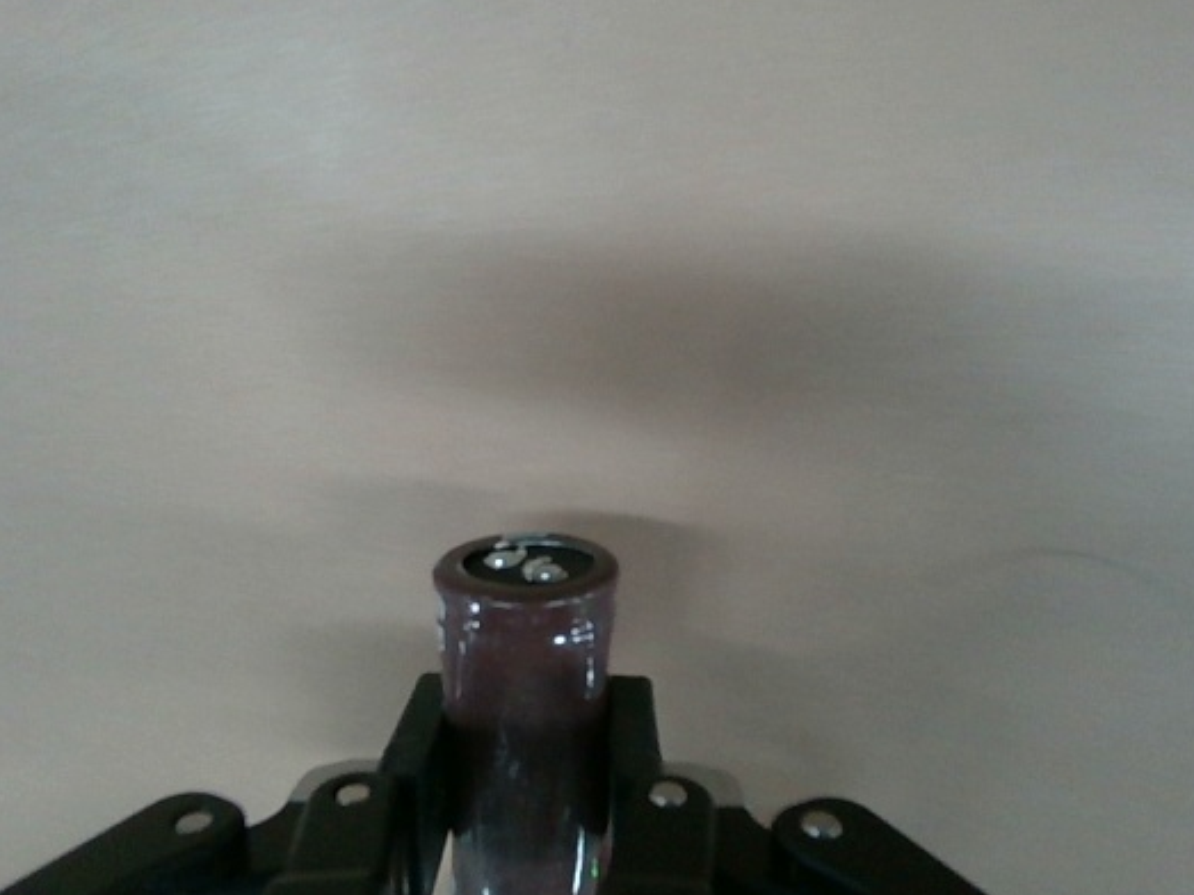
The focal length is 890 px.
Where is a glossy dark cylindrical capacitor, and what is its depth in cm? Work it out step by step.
Position in the image: (523, 743)
Opposite edges: (453, 738), (601, 738)
Span in the image = 601 - 453 = 148 px
Real span ≈ 2.4 cm
Distance = focal length · real span / span in the image = 890 · 2.4 / 148 = 14.4 cm
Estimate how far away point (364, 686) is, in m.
0.185
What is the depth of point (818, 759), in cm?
18.6
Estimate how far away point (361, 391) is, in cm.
17.3
